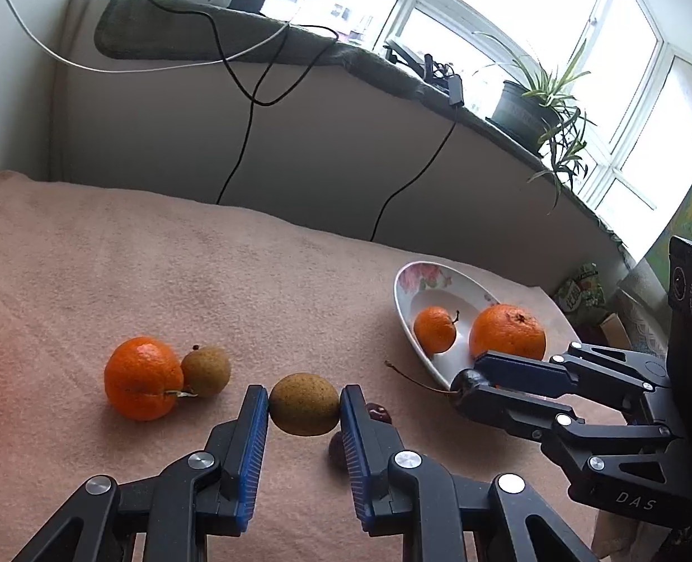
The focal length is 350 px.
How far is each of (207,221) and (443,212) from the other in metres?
0.414

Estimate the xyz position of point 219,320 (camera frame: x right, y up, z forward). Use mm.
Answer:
(-81, -25, 209)

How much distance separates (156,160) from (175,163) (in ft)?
0.084

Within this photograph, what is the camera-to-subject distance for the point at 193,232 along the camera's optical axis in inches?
10.35

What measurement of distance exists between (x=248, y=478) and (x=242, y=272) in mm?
196

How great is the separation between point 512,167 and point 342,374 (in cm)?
52.1

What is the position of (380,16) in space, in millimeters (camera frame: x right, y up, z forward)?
(158, 954, 967)

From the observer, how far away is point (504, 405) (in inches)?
5.29

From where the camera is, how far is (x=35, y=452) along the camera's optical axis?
0.306 ft

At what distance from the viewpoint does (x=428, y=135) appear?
1.525 feet

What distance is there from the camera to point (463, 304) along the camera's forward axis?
1.121 feet

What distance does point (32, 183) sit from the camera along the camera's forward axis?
0.699 ft

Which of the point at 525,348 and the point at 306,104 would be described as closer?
the point at 525,348

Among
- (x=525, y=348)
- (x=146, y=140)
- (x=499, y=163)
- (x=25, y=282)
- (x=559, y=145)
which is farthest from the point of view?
(x=499, y=163)

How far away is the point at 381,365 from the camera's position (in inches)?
9.70

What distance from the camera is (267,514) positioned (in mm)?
131

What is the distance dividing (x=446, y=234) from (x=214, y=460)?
23.09 inches

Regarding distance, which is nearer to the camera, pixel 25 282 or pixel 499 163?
pixel 25 282

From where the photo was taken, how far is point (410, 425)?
0.702ft

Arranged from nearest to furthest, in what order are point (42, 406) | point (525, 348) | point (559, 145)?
1. point (42, 406)
2. point (525, 348)
3. point (559, 145)

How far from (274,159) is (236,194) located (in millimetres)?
71

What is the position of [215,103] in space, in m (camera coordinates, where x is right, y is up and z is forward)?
(-0.150, 0.218, 0.353)

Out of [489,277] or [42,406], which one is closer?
[42,406]
